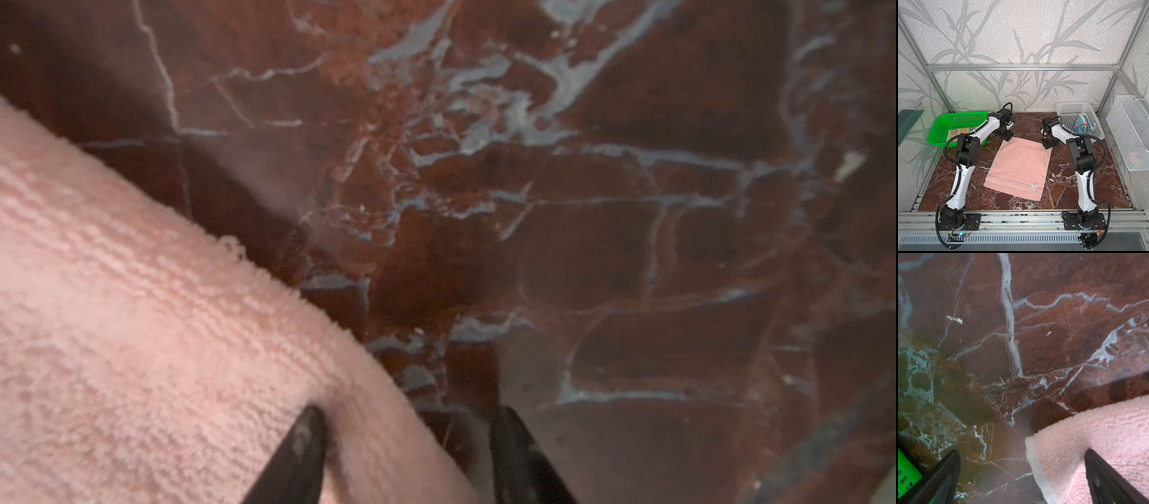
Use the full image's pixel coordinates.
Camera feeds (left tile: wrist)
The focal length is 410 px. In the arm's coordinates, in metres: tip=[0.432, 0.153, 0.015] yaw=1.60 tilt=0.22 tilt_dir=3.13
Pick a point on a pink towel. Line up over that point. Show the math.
Pink towel: pixel (59, 329)
Going straight down, the gripper lands at: (398, 426)
Gap right in the image ~ -0.067 m
Gap up in the image ~ 0.028 m
Image right, in the arm's axes = (cos(yaw), sin(yaw)) = (cos(1.60), sin(1.60)) = (-0.029, 1.000)
Image up, in the arm's axes = (-sin(yaw), cos(yaw)) = (-1.000, -0.029)
Move = gap right * image right + gap up * image up = -0.067 * (-0.029, 1.000) + 0.028 * (-1.000, -0.029) = (-0.026, -0.068) m
Goal = tip + move = (0.432, 0.153) + (-0.026, -0.068) = (0.406, 0.085) m
Distance to move = sqrt((-0.026)**2 + (-0.068)**2) = 0.073 m
Lined up before moving (within 0.02 m)? 0.073 >= 0.02, so no
